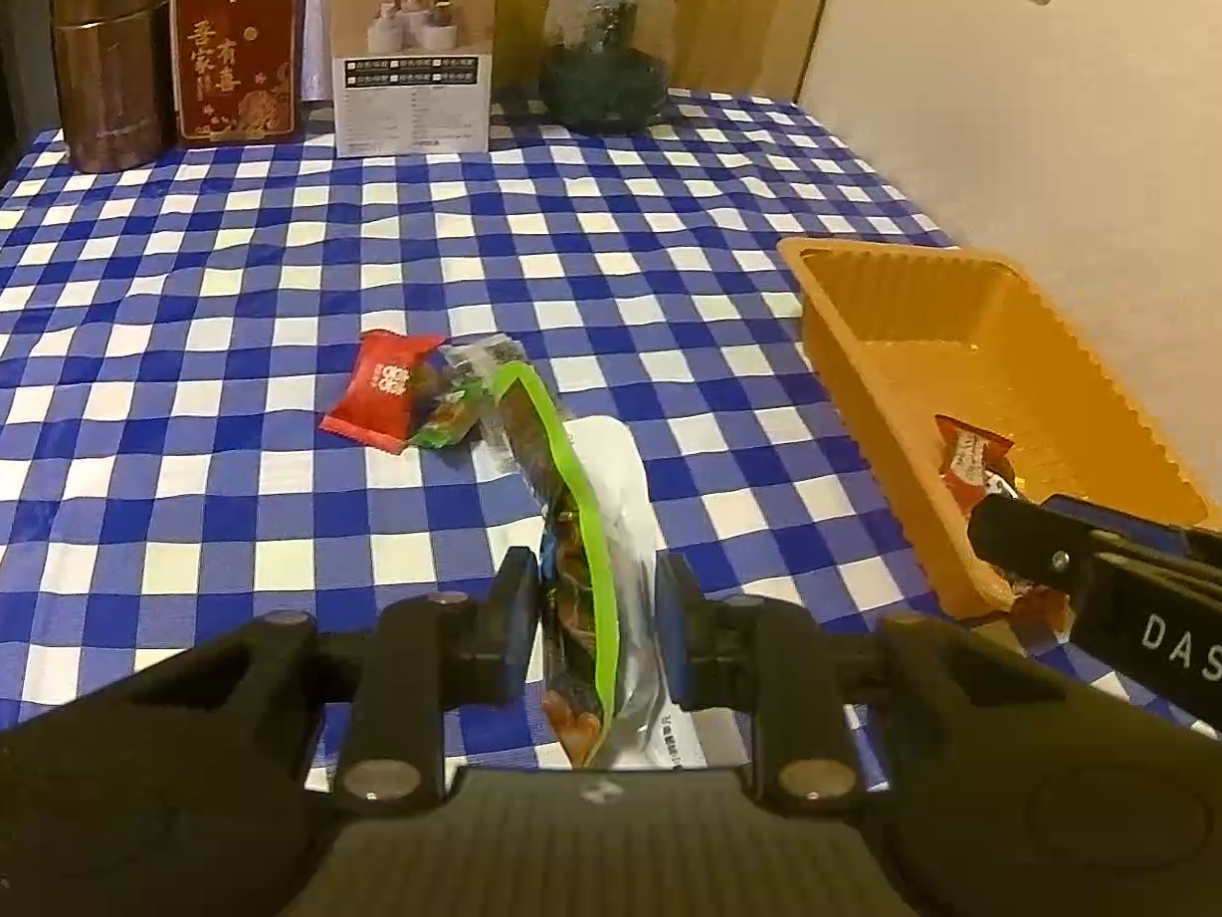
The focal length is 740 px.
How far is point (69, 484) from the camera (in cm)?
31.3
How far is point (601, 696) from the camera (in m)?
0.126
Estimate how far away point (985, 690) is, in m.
0.076
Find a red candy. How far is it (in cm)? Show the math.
Pixel: (373, 409)
Edges: (360, 442), (398, 334)
Span in the image = sqrt((398 - 360)^2 + (442 - 334)^2) = 114 px
Real span: about 6.2 cm
Depth = focal length * real span / span in the image = 740 * 6.2 / 114 = 40.2 cm
